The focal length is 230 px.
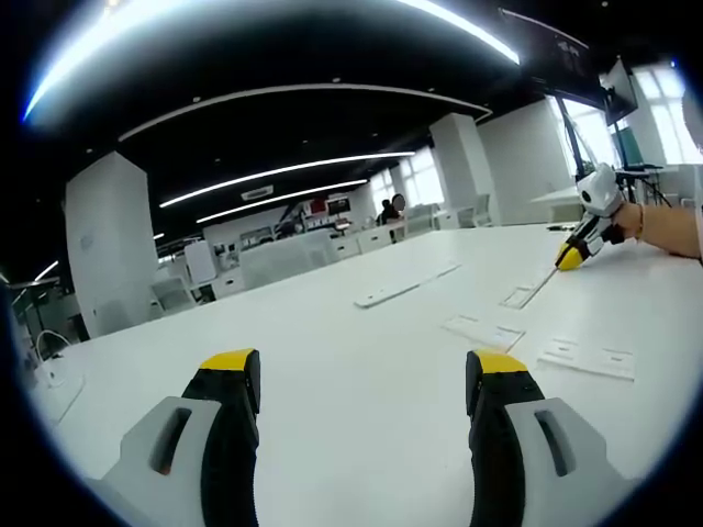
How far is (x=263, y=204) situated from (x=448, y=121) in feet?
14.321

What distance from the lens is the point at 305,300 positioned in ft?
2.109

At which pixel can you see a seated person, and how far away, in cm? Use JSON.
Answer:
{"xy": [392, 209], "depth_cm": 378.2}

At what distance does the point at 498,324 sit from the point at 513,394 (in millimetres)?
224

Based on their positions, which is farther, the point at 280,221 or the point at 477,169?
the point at 280,221

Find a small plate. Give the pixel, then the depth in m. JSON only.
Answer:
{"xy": [483, 329], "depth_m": 0.252}

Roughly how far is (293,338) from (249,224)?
526.1 centimetres

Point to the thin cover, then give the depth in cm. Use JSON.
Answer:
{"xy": [538, 291], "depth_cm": 28.5}

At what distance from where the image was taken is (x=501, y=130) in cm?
350.6

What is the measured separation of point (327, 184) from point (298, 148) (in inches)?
59.62

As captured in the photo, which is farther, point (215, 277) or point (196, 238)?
point (196, 238)

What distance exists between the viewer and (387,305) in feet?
1.464

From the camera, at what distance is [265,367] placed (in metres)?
0.303

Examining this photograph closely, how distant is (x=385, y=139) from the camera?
169.76 inches

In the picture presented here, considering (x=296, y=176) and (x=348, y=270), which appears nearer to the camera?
(x=348, y=270)

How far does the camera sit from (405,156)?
534.3cm

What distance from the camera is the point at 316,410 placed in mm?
194

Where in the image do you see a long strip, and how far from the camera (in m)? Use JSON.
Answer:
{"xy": [401, 288], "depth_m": 0.519}

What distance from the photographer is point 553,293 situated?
0.841 ft

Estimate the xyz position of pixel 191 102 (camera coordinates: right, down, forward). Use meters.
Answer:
(-1.841, -1.721, 1.587)

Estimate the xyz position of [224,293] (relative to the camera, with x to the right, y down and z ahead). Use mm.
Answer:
(-1394, 347, 2094)
